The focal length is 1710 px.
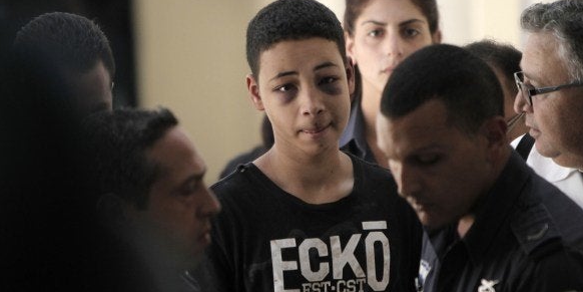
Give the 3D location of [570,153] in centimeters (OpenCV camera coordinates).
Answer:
(81, 2, 495)

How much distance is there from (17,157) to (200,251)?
1.25 metres

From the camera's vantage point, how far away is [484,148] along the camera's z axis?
146 inches

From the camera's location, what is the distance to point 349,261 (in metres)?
4.50

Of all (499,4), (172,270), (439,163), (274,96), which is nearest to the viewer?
(172,270)

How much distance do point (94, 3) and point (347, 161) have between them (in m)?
0.85

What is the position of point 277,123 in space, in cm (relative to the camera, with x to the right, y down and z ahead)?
(-4, -6, 476)

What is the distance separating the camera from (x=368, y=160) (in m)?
6.39

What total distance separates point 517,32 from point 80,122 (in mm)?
8858

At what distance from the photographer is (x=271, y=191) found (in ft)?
15.4

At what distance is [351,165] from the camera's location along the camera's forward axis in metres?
4.89

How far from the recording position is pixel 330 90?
471 cm

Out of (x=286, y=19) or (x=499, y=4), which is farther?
(x=499, y=4)

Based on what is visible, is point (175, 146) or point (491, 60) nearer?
point (175, 146)

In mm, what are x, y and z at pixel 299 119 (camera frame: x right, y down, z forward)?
(20, -71, 4647)

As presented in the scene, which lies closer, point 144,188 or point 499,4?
point 144,188

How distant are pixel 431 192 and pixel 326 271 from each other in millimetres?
832

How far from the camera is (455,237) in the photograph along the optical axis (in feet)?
12.6

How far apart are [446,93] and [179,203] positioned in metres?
0.93

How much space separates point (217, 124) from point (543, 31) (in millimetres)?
5104

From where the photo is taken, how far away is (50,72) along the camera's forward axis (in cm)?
224

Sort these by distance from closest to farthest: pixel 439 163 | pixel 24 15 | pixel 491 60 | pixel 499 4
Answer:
pixel 24 15 → pixel 439 163 → pixel 491 60 → pixel 499 4

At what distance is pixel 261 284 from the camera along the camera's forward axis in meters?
4.45
